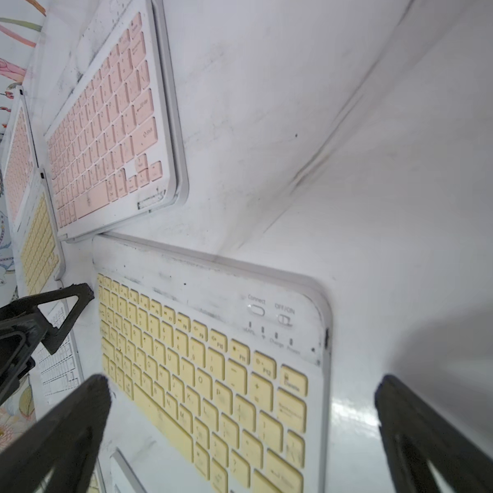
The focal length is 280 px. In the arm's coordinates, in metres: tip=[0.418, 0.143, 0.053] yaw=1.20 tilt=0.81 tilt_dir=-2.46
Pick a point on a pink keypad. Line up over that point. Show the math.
Pink keypad: pixel (111, 137)
Spot straight below the gripper: (303, 350)
Error right in the picture ≈ -0.163 m
Error up in the picture ≈ 0.109 m
Picture right, in the arm's axes = (cos(yaw), sin(yaw)) = (cos(1.20), sin(1.20)) = (0.362, 0.932)
Picture up, in the arm's axes = (-sin(yaw), cos(yaw)) = (-0.932, 0.362)
Move = error right · picture right + error up · picture up = -0.163 · (0.362, 0.932) + 0.109 · (-0.932, 0.362) = (-0.161, -0.112) m
Target = tip + move = (0.418, 0.143) + (-0.161, -0.112) = (0.257, 0.031) m
Length of the move = √((-0.161)² + (-0.112)²) = 0.196 m
Lined up already (within 0.02 m)? 0.196 ≥ 0.02, so no
